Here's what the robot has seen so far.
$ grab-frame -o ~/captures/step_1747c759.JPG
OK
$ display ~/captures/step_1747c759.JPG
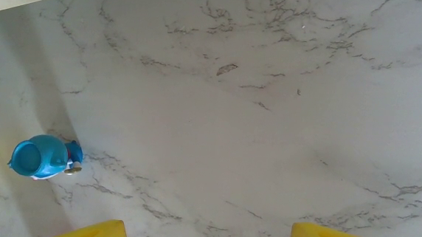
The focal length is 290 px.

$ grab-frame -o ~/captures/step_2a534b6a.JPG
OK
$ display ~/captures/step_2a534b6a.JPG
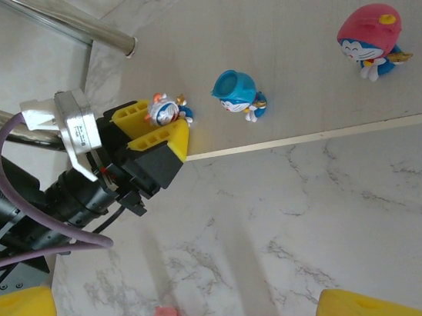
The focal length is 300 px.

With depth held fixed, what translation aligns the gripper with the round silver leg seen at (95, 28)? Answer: 0.119 m to the left, 0.096 m up
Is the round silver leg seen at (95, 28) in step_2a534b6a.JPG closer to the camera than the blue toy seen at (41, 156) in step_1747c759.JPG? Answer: No
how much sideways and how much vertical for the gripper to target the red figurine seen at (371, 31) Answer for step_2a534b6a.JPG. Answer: 0.094 m to the right, 0.080 m up
